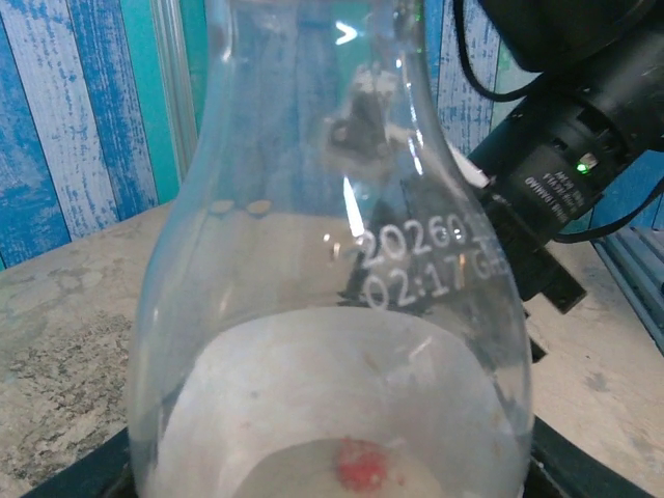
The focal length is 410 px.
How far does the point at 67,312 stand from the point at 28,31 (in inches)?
15.27

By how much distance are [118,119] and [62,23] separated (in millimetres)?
146

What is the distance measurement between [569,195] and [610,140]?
28mm

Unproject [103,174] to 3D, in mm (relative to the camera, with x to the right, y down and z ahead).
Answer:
(-371, -120, 646)

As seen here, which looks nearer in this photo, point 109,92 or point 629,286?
point 629,286

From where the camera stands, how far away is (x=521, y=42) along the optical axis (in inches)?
6.20

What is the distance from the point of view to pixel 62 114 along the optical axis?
0.57m

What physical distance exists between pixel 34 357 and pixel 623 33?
44.4cm

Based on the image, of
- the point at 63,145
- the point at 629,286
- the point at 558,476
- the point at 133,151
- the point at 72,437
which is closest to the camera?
the point at 558,476

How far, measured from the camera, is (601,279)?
0.45 metres

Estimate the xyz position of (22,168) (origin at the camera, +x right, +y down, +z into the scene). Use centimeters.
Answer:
(-41.2, -10.7, 52.9)

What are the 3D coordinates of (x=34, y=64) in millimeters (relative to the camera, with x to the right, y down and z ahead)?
(-396, -245, 531)

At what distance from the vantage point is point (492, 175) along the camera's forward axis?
18.2 cm

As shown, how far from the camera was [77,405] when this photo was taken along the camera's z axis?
289mm

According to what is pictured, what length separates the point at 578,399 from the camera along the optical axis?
0.29 meters

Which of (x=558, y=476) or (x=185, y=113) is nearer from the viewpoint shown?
(x=558, y=476)

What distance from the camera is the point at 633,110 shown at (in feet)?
0.54

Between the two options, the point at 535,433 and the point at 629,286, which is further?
the point at 629,286

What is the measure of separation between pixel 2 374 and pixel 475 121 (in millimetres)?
637

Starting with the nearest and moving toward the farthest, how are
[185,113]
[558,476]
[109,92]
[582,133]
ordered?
[558,476], [582,133], [109,92], [185,113]

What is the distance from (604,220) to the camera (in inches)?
24.23

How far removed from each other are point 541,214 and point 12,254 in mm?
621

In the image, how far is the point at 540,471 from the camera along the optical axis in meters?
0.07
